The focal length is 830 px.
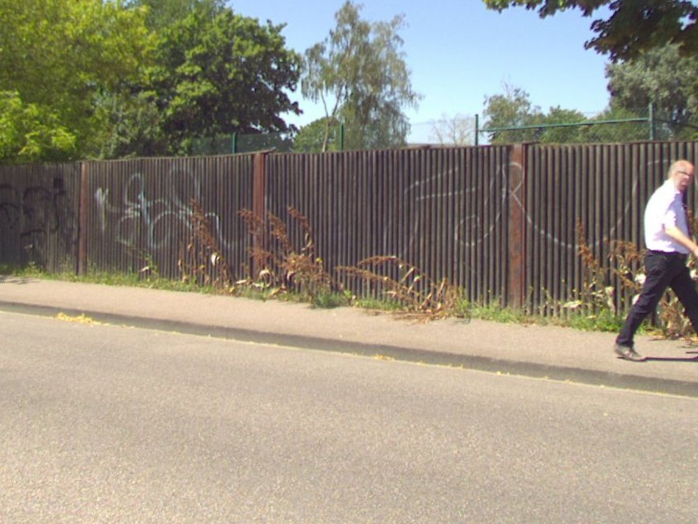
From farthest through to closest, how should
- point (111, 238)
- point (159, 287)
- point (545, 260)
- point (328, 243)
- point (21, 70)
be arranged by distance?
point (21, 70)
point (111, 238)
point (159, 287)
point (328, 243)
point (545, 260)

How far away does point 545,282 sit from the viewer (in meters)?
10.1

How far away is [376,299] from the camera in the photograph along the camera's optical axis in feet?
36.9

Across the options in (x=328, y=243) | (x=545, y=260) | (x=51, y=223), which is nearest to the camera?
(x=545, y=260)

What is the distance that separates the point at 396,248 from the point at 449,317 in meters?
1.34

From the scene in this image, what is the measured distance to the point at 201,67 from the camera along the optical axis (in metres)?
63.3

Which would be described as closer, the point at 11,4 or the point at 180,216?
the point at 180,216

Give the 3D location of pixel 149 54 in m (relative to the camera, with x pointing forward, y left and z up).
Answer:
(20.94, 5.20, 5.19)

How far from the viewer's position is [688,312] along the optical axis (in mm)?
7733

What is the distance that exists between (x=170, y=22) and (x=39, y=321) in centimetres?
5740

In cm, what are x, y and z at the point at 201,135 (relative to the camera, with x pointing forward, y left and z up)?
(6319, 1143, 950)

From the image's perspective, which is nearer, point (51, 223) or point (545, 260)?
point (545, 260)

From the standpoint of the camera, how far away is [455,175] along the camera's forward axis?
10619mm

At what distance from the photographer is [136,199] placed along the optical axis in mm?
13711

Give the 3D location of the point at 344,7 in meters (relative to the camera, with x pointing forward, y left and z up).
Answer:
(76.22, 0.41, 23.06)

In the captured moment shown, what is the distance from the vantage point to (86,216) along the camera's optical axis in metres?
14.4

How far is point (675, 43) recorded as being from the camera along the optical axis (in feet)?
53.6

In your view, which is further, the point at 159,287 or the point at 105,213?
the point at 105,213

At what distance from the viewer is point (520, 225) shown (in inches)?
403

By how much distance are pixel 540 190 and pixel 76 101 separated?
11.3 meters

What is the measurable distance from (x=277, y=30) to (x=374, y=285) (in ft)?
196

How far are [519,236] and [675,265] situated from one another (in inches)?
105

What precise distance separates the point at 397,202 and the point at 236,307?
2.53m
